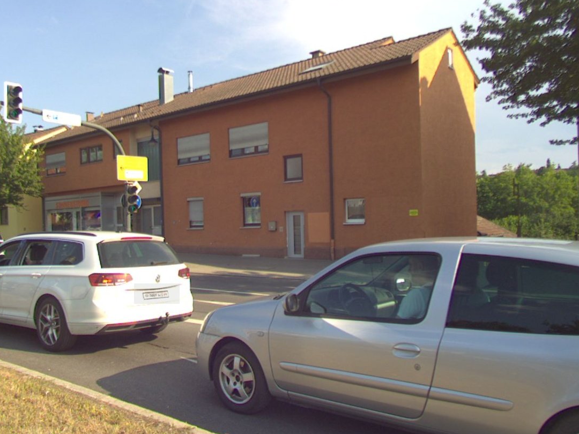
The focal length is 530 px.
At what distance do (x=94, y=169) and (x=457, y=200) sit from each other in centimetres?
1972

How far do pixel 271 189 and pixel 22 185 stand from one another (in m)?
15.6

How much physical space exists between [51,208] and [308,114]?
20.2 meters

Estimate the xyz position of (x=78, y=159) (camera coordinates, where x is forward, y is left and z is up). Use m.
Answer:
(31.07, 12.75, 3.41)

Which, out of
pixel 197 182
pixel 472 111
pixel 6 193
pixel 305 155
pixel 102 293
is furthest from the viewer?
pixel 6 193

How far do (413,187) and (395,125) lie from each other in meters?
2.27

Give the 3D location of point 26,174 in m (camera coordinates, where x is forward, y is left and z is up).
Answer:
(30.72, 15.93, 2.48)

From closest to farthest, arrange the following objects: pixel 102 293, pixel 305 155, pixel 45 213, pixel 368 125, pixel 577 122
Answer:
pixel 102 293
pixel 577 122
pixel 368 125
pixel 305 155
pixel 45 213

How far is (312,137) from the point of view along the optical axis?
21.8 m

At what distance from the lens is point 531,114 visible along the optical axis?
544 inches

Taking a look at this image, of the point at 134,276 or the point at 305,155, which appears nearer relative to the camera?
the point at 134,276

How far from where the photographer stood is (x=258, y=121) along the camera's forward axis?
23395 millimetres

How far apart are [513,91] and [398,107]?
6785mm

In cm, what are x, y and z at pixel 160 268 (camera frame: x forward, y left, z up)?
(650, 160, -63)

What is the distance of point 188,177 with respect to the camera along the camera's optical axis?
26.0 metres

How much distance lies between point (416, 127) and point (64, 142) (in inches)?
854

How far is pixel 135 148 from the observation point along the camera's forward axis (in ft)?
93.7

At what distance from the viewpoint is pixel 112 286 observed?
5.95 meters

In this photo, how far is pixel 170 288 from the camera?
6.56 m

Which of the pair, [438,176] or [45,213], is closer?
[438,176]

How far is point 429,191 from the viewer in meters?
19.8

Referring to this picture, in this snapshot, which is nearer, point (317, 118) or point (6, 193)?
point (317, 118)

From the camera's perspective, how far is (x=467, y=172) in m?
23.0
